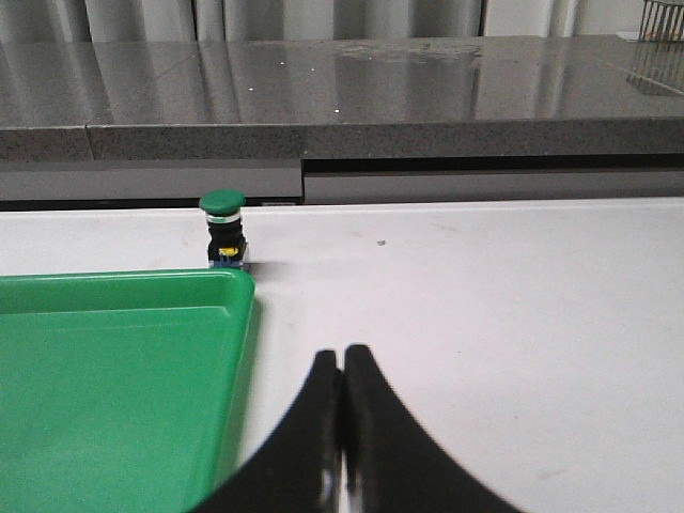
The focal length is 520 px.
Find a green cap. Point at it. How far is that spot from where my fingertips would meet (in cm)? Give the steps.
Where the fingertips would meet: pixel (352, 388), depth ≈ 11.7 cm
Green cap: pixel (224, 202), depth ≈ 43.3 cm
Forward = object depth - fingertip depth = 43.3 - 11.7 = 31.6 cm
Right of the fingertips ≈ -9.6 cm
Down from the fingertips ≈ -6.6 cm
Straight-line distance = √(forward² + right² + down²) = √(31.6² + (-9.6)² + (-6.6)²) = 33.7 cm
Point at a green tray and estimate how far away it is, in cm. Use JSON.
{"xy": [122, 366], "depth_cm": 37.0}
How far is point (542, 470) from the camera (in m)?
0.29
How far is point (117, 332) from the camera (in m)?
0.40
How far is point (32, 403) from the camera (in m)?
0.34
